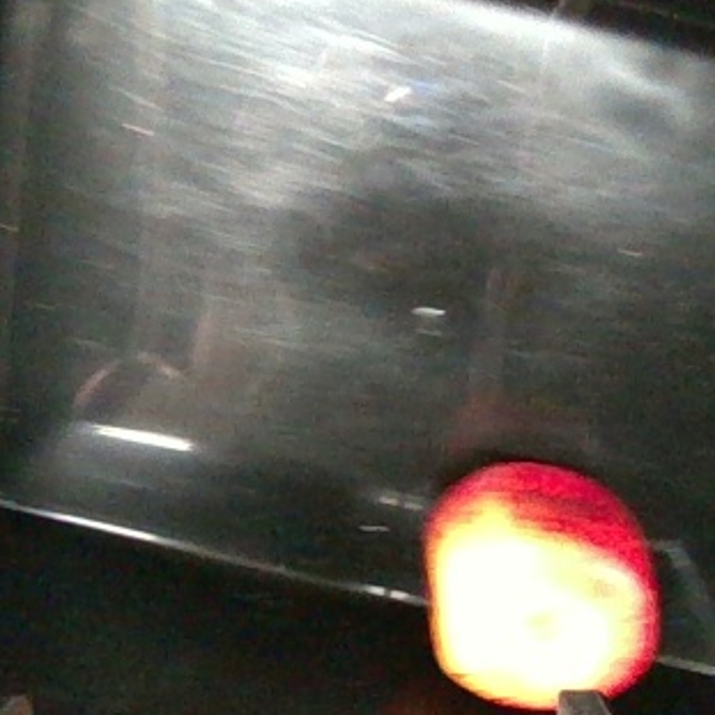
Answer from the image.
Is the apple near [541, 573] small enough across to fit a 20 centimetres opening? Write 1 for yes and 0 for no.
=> 1
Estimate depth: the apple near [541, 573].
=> Approximately 26.0 centimetres
